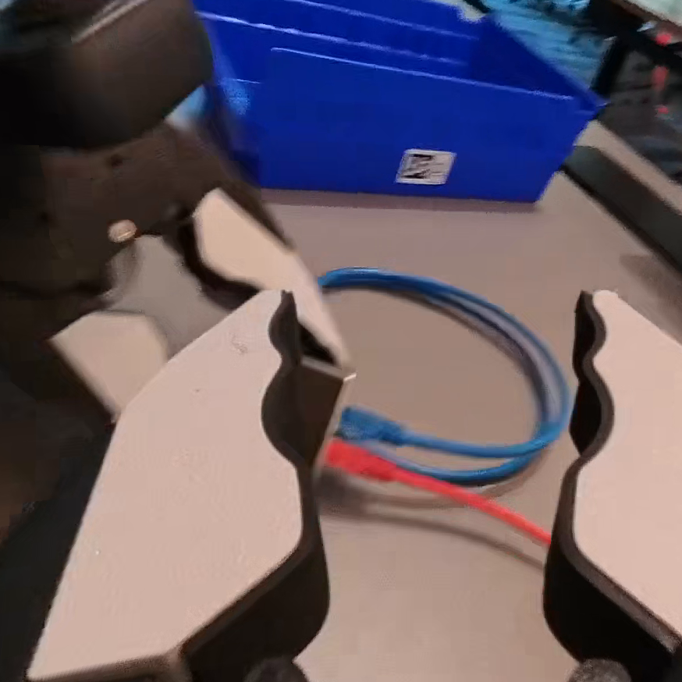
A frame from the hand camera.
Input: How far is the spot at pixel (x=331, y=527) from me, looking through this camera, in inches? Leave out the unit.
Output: 10.7
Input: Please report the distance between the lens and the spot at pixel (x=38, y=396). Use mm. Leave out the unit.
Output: 207
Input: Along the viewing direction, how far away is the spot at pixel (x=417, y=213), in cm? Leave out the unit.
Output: 49.3
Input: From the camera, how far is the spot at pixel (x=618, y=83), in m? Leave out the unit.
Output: 2.415
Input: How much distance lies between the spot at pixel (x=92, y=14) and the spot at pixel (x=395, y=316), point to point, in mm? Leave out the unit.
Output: 273
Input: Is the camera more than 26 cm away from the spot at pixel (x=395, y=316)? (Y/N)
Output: Y.
